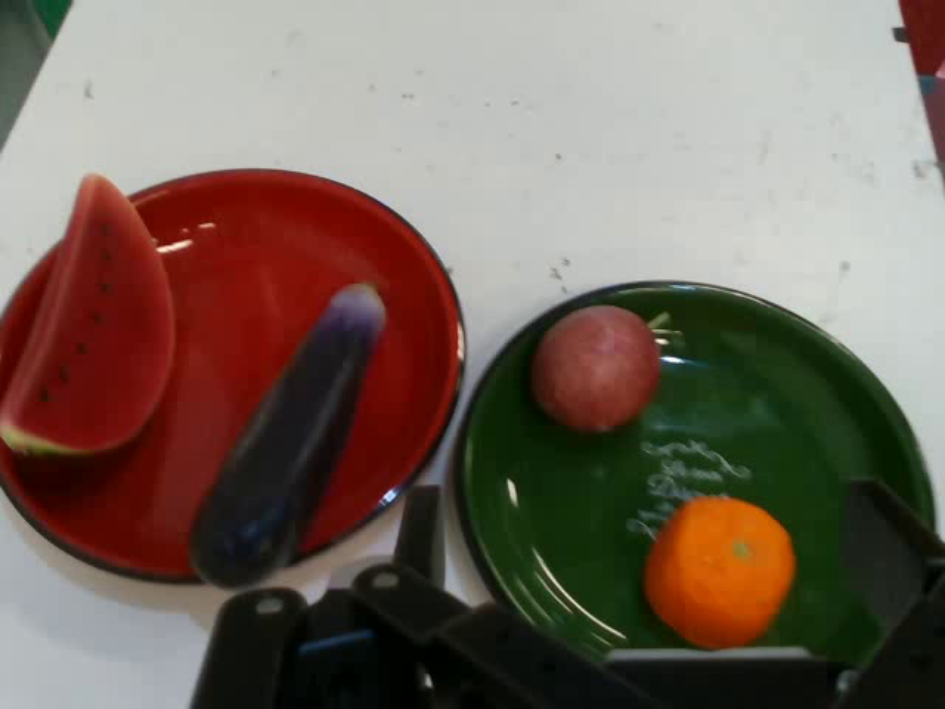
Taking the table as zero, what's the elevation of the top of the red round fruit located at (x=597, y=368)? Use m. 0.055 m.
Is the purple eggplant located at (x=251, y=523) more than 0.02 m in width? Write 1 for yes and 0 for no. 1
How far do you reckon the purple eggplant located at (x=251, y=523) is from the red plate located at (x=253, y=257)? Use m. 0.204 m.
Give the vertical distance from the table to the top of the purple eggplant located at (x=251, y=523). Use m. 0.074 m.
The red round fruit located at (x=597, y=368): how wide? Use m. 0.061 m.
